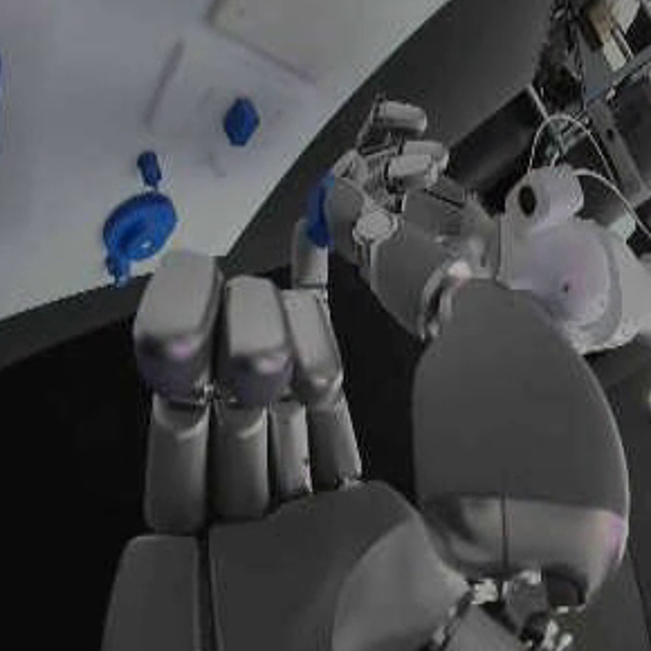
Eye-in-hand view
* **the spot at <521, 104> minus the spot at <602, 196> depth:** 14.8 centimeters
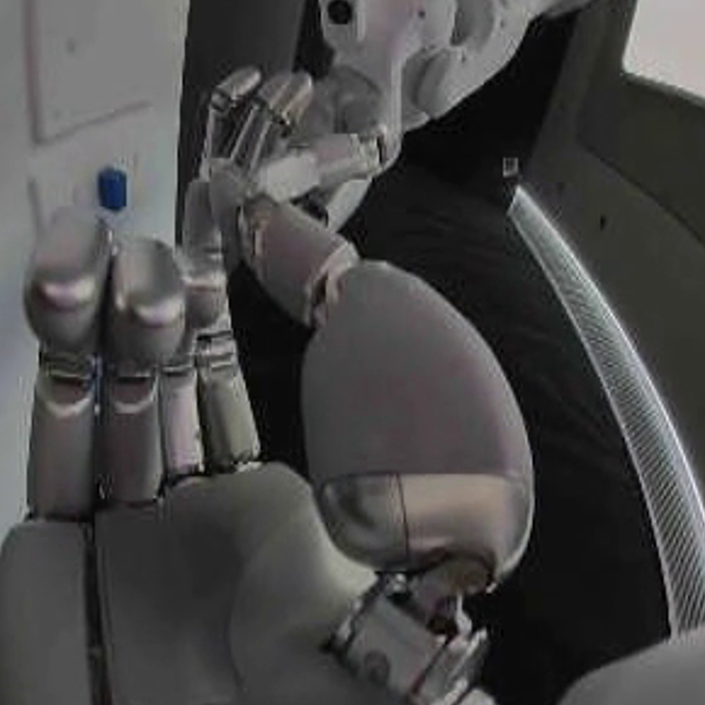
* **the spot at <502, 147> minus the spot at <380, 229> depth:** 85.3 centimeters
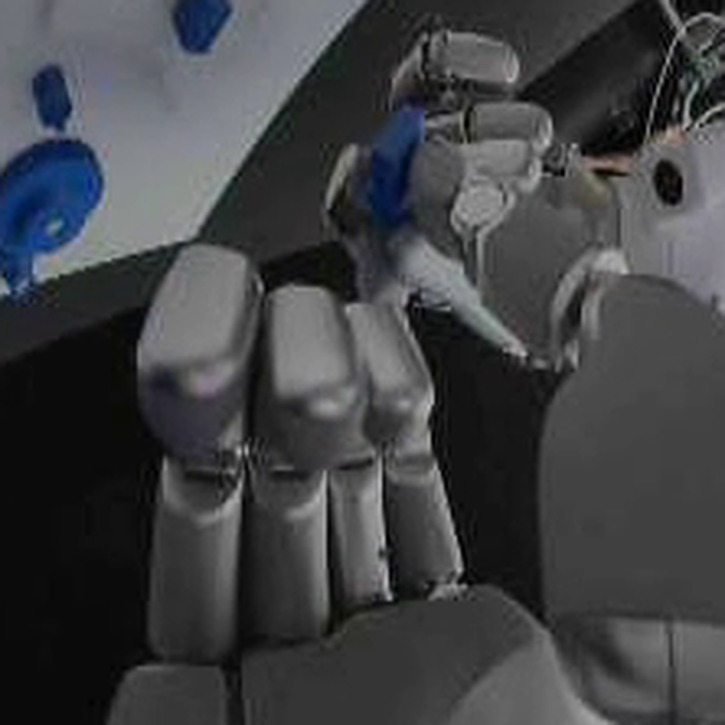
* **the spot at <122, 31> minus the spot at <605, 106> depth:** -99.9 centimeters
